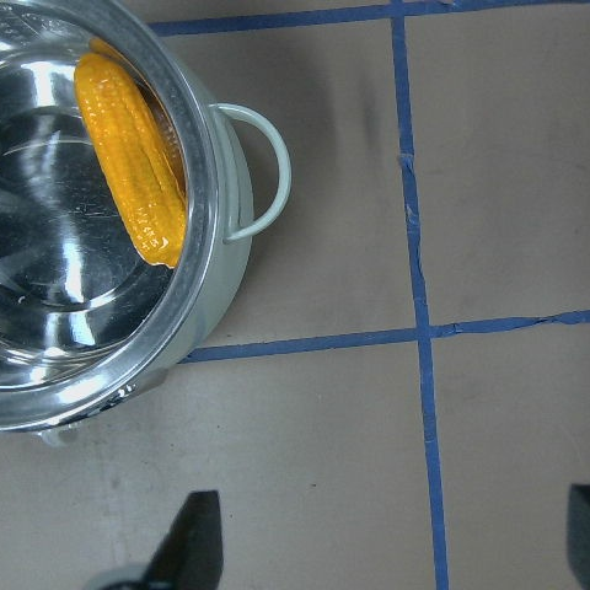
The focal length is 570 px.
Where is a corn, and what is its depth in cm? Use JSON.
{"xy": [133, 154], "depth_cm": 32.4}
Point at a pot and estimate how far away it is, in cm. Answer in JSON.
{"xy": [68, 326], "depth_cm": 38.6}
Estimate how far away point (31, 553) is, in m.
0.429
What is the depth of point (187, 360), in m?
0.422
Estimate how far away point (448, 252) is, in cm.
42.7
